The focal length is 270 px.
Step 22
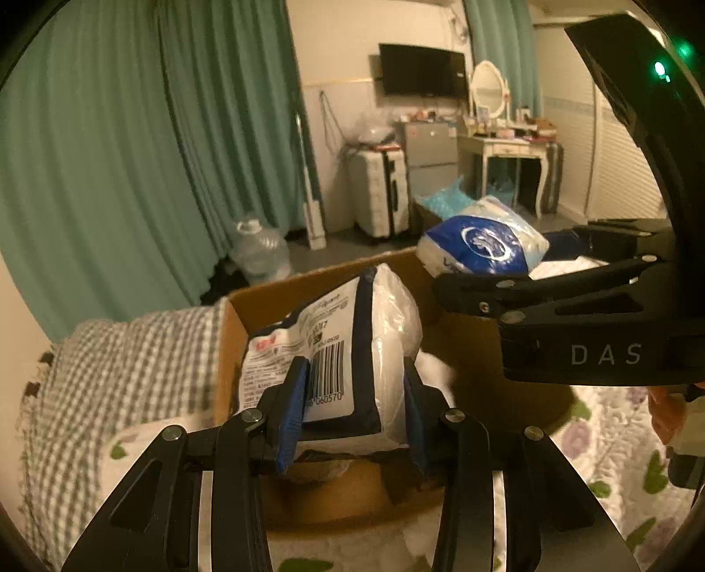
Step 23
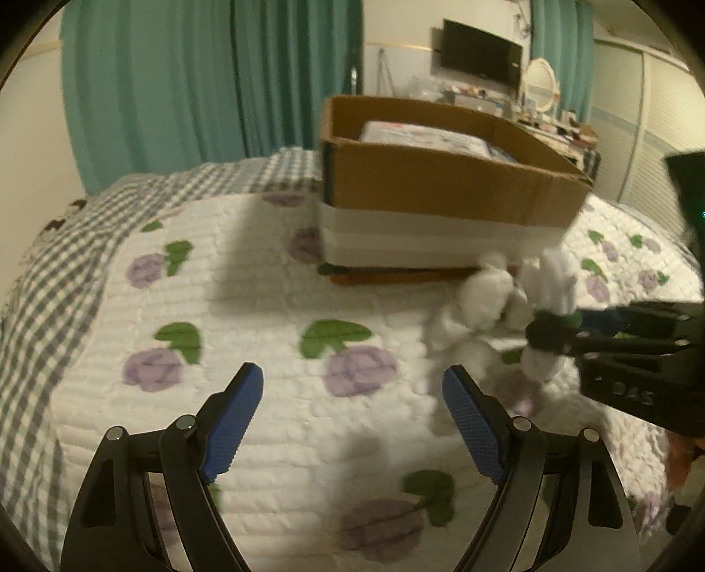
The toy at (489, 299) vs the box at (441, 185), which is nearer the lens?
the box
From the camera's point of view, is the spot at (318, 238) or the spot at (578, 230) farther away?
the spot at (578, 230)
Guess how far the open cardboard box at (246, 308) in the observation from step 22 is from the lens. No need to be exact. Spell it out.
twenty-two centimetres
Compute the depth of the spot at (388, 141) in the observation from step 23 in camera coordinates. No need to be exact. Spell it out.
nineteen centimetres
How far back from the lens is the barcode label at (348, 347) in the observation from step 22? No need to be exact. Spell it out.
ten centimetres
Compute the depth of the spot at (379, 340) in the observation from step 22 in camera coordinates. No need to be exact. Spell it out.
ten centimetres
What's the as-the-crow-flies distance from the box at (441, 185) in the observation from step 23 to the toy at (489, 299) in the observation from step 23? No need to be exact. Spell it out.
eight centimetres
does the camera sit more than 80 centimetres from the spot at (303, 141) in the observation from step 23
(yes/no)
yes
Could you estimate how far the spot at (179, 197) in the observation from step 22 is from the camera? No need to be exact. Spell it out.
one hundred thirty-seven centimetres
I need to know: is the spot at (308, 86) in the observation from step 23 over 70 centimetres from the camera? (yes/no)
yes
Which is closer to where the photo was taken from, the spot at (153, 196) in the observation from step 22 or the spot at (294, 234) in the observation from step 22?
the spot at (153, 196) in the observation from step 22
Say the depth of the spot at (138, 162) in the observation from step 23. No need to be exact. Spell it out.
sixty-five centimetres
